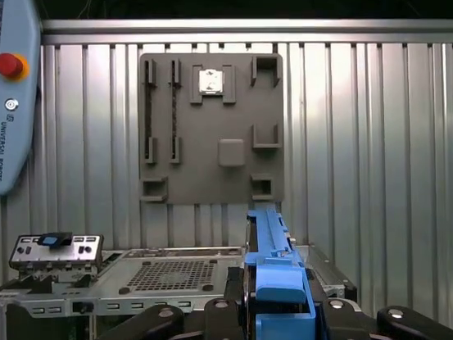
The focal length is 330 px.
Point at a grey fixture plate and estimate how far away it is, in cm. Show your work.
Pixel: (210, 125)
Edge pixels: (210, 53), (210, 203)
Apparent size = 203 - 53 = 150 px
Real size ≈ 21.6 cm
Depth = focal length · real size / apparent size = 330 · 21.6 / 150 = 47.5 cm
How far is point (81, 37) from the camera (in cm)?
46.5
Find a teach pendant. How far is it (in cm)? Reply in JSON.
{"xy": [9, 80], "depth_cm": 42.6}
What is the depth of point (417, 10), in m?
1.346
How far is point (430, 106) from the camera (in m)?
0.490
